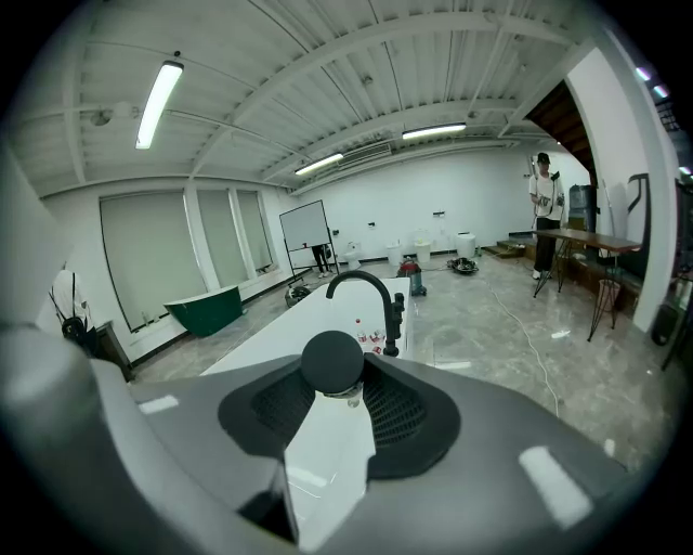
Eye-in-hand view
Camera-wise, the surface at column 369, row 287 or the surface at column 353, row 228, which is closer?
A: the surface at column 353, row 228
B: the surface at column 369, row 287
B: the surface at column 369, row 287

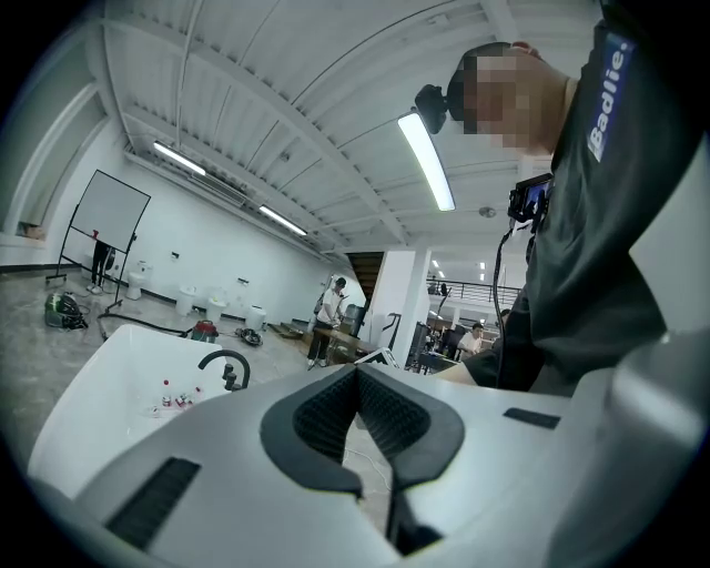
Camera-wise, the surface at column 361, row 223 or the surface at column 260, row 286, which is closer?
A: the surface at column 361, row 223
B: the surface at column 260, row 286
A: the surface at column 361, row 223

